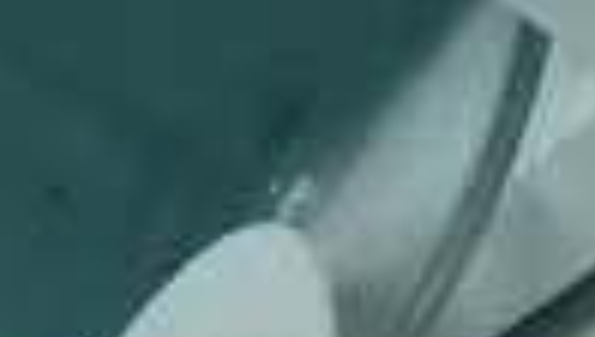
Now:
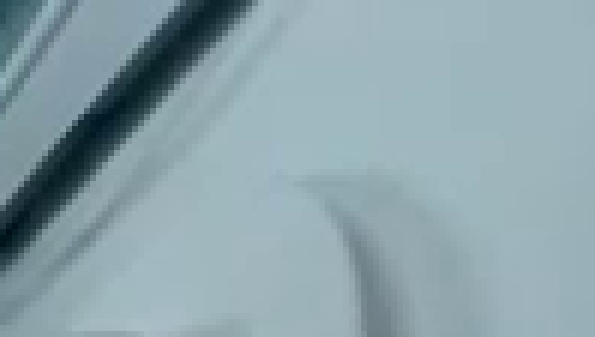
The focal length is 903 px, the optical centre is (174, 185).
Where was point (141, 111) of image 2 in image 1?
out of view
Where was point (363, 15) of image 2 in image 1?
out of view
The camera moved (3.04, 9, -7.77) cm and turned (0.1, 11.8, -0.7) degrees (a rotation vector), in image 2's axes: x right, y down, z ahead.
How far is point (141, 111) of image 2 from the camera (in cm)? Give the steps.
In image 1: out of view, so can't triangulate
Estimated depth ~ 32.2 cm
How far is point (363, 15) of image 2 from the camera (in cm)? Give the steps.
In image 1: out of view, so can't triangulate
Estimated depth ~ 21.7 cm
